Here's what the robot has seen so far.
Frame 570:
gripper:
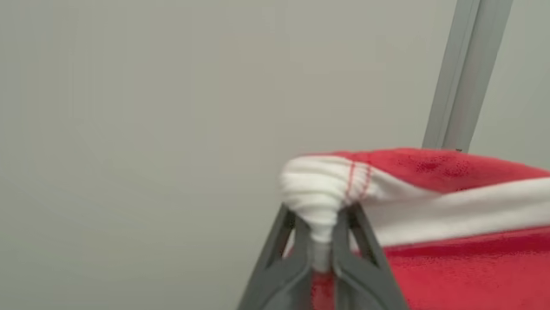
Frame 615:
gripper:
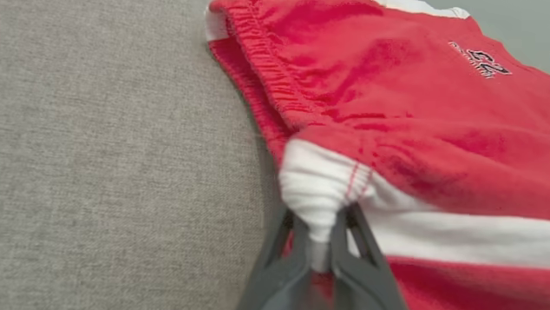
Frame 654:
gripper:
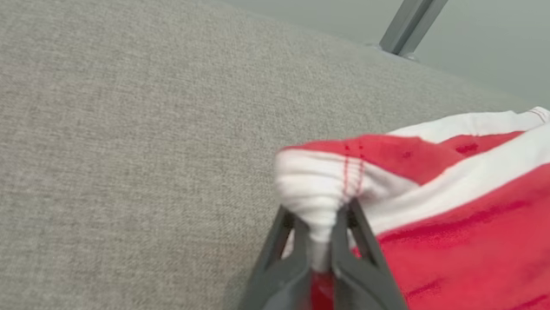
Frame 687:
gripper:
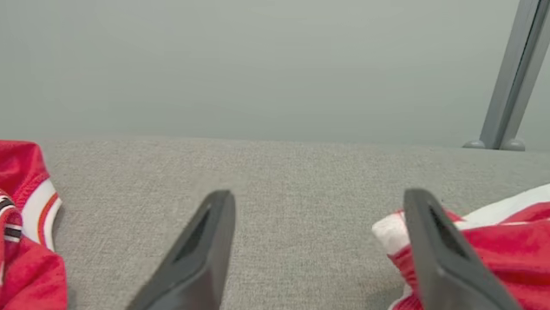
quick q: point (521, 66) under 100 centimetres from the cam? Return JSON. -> {"result": true}
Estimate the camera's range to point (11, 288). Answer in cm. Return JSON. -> {"result_cm": 20.5}
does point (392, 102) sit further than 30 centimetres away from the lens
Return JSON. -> {"result": true}
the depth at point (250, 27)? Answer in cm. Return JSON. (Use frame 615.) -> {"result_cm": 23.0}
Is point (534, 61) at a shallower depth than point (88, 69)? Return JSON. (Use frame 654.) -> {"result": false}
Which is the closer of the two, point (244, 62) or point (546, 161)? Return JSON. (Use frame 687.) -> {"result": "point (546, 161)"}
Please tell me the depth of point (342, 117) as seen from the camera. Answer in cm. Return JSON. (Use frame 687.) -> {"result_cm": 68.4}
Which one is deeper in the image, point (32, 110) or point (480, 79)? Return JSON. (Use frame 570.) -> {"result": "point (480, 79)"}
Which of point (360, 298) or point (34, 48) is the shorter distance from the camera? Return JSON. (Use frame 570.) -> {"result": "point (360, 298)"}
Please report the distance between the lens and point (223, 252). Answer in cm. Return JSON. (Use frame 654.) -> {"result_cm": 14.5}
